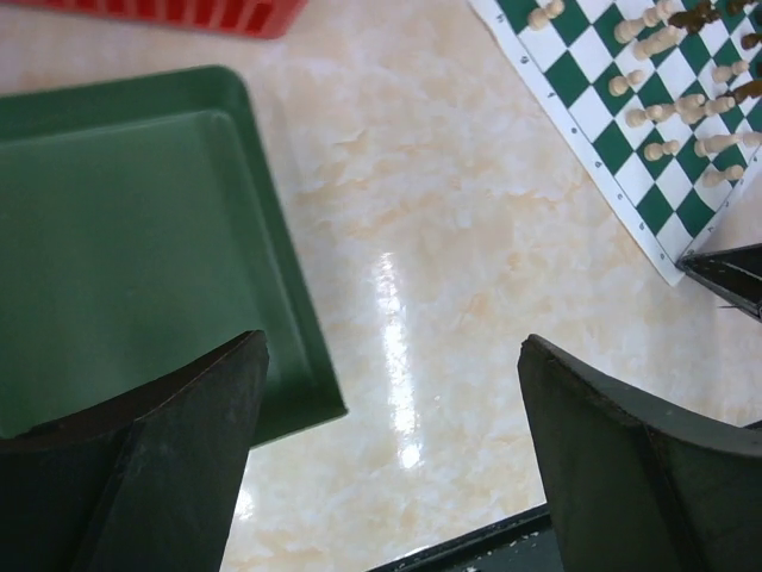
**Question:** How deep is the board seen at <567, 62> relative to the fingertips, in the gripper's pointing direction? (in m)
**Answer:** Roughly 0.319 metres ahead of the tips.

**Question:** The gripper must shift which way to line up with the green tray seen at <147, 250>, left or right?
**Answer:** From what I can see, left.

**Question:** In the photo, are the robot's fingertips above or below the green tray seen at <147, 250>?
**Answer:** In the photo, the robot's fingertips are below the green tray seen at <147, 250>.

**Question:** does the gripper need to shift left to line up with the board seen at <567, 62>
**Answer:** no

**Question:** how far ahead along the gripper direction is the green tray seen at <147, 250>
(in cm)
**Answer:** Something like 11.3 centimetres.

